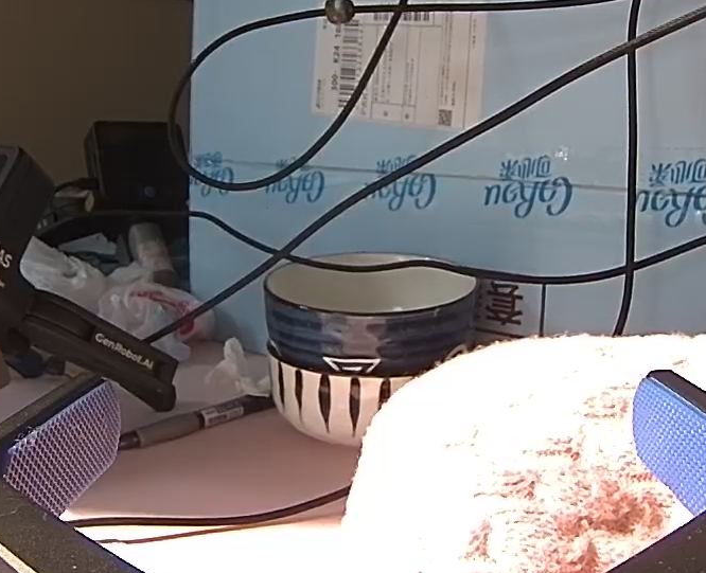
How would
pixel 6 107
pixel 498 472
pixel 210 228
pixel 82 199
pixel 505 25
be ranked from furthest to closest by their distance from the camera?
1. pixel 6 107
2. pixel 82 199
3. pixel 210 228
4. pixel 505 25
5. pixel 498 472

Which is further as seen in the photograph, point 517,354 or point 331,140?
point 331,140

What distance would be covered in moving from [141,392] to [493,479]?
0.23m

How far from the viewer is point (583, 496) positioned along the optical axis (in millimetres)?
207

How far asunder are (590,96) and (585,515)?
0.823 ft

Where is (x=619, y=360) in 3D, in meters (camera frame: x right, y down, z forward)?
(0.091, 0.027, 0.261)

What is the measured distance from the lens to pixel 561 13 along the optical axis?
0.39 m

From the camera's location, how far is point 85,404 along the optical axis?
123mm

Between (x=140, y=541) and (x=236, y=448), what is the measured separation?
10.3 cm

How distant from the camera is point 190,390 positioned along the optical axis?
1.533ft

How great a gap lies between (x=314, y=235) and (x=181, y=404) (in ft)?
0.47

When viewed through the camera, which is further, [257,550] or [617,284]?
[617,284]

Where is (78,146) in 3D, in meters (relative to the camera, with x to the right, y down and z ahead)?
(-0.736, -0.360, 2.006)

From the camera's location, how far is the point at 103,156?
641mm

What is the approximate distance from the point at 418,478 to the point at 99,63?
204.1cm

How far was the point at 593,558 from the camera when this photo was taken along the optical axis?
0.625 feet

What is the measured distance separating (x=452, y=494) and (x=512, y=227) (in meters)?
0.25

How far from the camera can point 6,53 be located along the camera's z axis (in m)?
1.79

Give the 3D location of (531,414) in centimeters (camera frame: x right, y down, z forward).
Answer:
(5.4, 4.0, 23.7)

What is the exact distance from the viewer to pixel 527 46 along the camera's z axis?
1.322 ft

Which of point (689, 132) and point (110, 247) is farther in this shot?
point (110, 247)

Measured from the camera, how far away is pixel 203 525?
12.64 inches

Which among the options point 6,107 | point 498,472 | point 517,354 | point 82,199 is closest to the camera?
point 498,472
